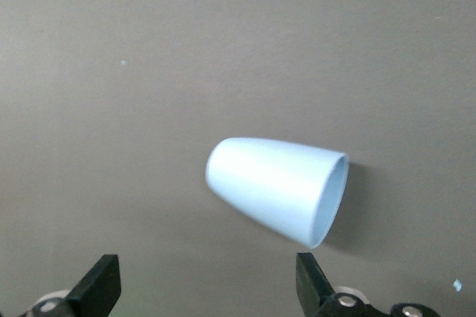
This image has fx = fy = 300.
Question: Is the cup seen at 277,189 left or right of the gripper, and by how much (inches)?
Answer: 1.8in right

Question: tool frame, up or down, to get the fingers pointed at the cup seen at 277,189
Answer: up

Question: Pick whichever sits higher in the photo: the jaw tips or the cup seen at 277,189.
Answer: the cup seen at 277,189

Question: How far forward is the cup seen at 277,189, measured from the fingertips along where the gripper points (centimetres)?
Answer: approximately 6.3cm

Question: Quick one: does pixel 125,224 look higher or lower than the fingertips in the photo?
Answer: higher

